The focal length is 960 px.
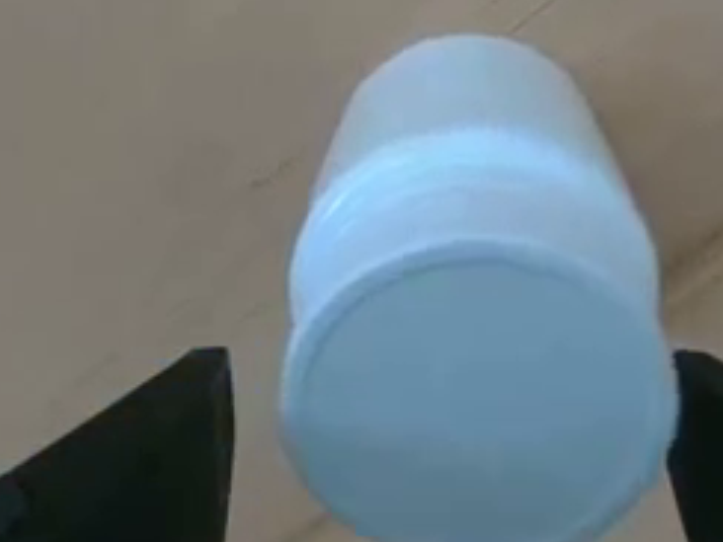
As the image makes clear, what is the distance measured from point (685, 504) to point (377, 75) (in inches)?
3.20

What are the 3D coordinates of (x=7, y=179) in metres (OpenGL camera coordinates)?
(-0.063, 0.016, -0.170)

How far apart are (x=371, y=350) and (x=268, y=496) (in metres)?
0.12

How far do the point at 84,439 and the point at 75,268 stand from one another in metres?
0.10

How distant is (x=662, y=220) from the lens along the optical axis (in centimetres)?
16.6

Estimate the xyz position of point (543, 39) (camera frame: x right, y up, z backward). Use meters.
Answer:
(0.029, 0.037, -0.153)

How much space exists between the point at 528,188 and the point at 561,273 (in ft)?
0.04

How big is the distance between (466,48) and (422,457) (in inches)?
2.99

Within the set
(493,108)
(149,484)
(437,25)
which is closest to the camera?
(149,484)

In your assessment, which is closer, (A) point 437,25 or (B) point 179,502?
(B) point 179,502

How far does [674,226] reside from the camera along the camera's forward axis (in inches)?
6.53

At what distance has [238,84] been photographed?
0.16 metres

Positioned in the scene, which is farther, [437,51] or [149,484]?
[437,51]

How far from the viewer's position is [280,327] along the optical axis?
0.588ft

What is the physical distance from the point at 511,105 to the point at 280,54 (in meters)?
0.05

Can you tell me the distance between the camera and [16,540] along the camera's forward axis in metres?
0.07

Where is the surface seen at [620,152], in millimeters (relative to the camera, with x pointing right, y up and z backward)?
(44, 20, -161)

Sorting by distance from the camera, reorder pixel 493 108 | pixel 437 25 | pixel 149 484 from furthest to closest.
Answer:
pixel 437 25, pixel 493 108, pixel 149 484

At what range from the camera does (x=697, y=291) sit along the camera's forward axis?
0.17 m

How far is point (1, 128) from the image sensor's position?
0.547 feet

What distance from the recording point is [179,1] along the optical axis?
0.509ft

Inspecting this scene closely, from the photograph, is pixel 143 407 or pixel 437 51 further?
pixel 437 51

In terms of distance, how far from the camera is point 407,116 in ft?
0.38
